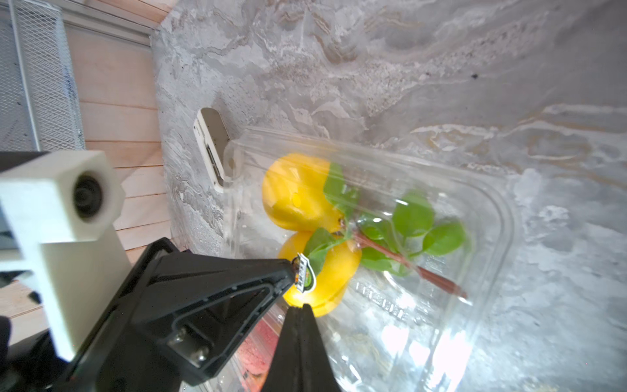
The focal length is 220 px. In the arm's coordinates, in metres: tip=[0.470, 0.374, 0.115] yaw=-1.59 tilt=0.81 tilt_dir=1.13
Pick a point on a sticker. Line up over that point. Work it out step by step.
Sticker: at (304, 276)
Where the gripper would land: (381, 258)
Offset right in the picture ≈ -0.020 m
Offset up in the picture ≈ 0.003 m
Picture right, in the arm's axes = (cos(yaw), sin(yaw)) = (cos(-1.59), sin(-1.59)) = (-0.019, -1.000)
Picture up, in the arm's axes = (-sin(yaw), cos(yaw)) = (1.000, -0.019)
Move = offset right * picture right + offset up * picture up = -0.020 * (-0.019, -1.000) + 0.003 * (1.000, -0.019) = (0.003, 0.020) m
Goal = tip + move = (0.470, 0.374) + (0.003, 0.020) = (0.473, 0.394) m
Distance to move = sqrt(0.003^2 + 0.020^2) = 0.02022 m
Lined up already (within 0.02 m)? 0.02022 >= 0.02, so no
